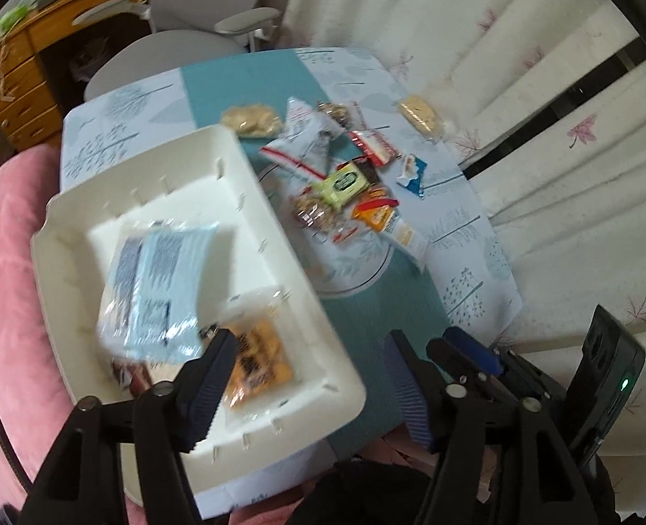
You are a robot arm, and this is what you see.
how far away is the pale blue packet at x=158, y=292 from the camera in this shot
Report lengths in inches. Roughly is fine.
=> 9 in, roughly.
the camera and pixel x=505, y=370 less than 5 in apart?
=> nope
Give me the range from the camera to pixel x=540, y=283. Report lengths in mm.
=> Approximately 404 mm.
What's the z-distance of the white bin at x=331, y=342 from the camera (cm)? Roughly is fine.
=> It's roughly 24 cm from the lens.
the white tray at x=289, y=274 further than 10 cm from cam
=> yep
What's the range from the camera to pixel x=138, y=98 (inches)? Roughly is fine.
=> 13 in or so.
